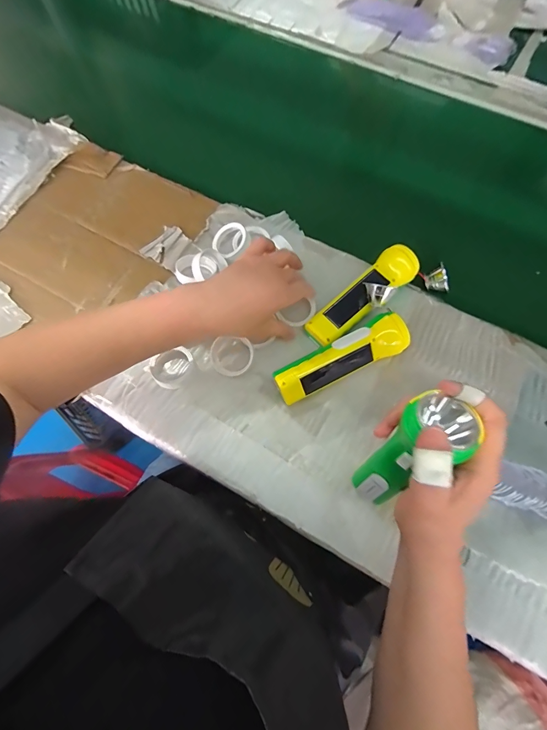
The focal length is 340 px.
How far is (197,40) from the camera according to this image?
82.5 cm

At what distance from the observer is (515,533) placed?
36.5cm

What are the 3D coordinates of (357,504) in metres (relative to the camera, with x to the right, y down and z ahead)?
(0.092, 0.152, 0.368)

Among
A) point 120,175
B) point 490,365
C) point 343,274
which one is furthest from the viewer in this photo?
point 120,175

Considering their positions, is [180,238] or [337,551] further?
[180,238]

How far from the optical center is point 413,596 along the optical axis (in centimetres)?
26.5

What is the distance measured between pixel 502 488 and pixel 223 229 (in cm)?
46.6

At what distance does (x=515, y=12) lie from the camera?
66.2 cm

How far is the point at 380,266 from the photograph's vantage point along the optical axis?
42.6 cm

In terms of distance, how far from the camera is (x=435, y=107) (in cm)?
59.3

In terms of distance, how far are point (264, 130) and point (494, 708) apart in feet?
3.401

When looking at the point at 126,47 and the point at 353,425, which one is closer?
the point at 353,425

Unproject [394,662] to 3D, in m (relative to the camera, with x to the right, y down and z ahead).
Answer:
(0.098, 0.241, 0.273)

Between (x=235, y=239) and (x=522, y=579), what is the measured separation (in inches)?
20.38

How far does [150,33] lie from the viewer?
848 mm

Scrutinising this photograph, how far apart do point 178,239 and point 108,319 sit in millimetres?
226

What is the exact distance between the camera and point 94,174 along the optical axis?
0.527 m

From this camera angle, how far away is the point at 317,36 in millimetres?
643

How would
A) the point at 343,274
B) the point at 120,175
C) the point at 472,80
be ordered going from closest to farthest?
the point at 343,274 < the point at 120,175 < the point at 472,80

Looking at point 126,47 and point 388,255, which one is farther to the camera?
point 126,47

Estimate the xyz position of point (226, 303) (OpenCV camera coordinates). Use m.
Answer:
(-0.046, -0.060, 0.331)

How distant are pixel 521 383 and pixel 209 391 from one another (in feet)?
1.255

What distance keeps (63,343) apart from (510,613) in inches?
19.72
